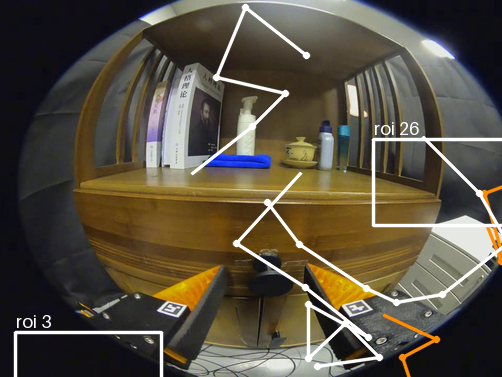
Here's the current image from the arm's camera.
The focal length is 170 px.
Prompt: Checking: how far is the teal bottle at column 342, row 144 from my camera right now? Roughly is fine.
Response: Approx. 383mm.

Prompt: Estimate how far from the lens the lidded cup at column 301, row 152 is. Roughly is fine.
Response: Approx. 351mm.

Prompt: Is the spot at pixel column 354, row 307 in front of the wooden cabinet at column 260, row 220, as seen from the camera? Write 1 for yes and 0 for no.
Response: 1

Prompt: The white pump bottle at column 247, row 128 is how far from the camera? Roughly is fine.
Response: Approx. 361mm.

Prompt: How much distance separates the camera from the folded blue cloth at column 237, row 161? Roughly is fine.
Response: Approx. 327mm.

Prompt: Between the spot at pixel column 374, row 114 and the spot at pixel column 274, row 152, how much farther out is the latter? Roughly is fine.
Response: Approx. 171mm.

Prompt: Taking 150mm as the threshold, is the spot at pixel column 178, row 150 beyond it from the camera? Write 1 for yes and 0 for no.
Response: 1

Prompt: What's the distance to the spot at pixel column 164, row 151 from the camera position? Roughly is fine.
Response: Approx. 309mm.

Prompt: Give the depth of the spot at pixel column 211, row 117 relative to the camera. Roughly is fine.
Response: Approx. 369mm.

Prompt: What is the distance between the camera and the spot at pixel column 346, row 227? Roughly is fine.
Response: Approx. 138mm.

